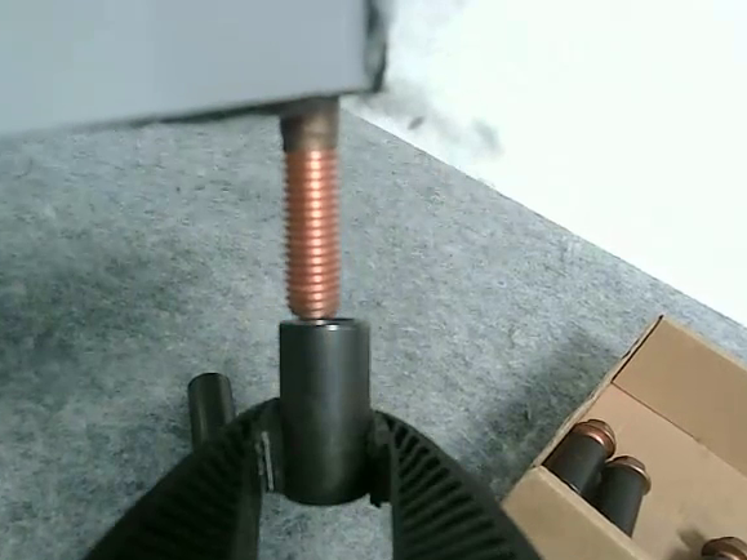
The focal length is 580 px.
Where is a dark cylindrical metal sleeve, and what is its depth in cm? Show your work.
Location: (323, 368)
Edge pixels: (322, 319), (328, 505)
Span in pixels = √((328 − 322)² + (505 − 319)²) = 186 px
Real span ≈ 3.4 cm
Distance from the camera = focal length × real span ÷ span in pixels = 580 × 3.4 ÷ 186 = 10.6 cm
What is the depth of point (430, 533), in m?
0.089
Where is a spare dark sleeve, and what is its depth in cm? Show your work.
Location: (209, 404)
Edge pixels: (188, 411), (233, 407)
Span in pixels = √((233 − 188)² + (411 − 407)²) = 45 px
Real span ≈ 1.7 cm
Distance from the camera = focal length × real span ÷ span in pixels = 580 × 1.7 ÷ 45 = 21.9 cm
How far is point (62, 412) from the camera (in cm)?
22.5
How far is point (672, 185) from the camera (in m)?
0.401
